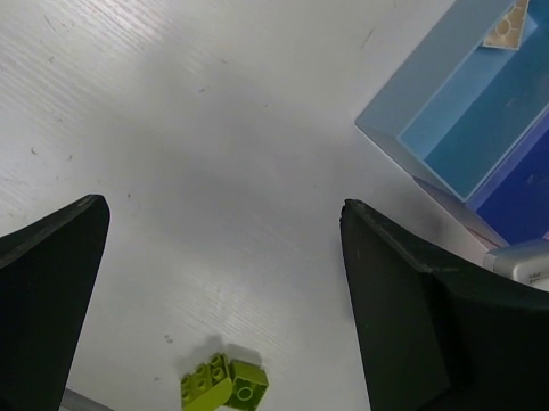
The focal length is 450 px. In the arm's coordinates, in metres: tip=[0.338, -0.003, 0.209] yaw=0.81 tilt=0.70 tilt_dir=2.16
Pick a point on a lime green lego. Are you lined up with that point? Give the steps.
Lime green lego: pixel (227, 388)
Spot straight below the gripper: (181, 129)
Error right in the picture ≈ 0.033 m
Error up in the picture ≈ -0.210 m
Picture right, in the arm's axes = (cos(yaw), sin(yaw)) = (cos(0.81), sin(0.81)) = (0.689, 0.724)
Picture up, in the arm's axes = (-sin(yaw), cos(yaw)) = (-0.724, 0.689)
Move = error right × picture right + error up × picture up = 0.033 × (0.689, 0.724) + (-0.210) × (-0.724, 0.689) = (0.175, -0.121) m
New position = tip + move = (0.338, -0.003) + (0.175, -0.121) = (0.513, -0.124) m
Distance to move = √(0.175² + (-0.121)²) = 0.213 m
Lined up (within 0.02 m)? 0.213 ≥ 0.02, so no
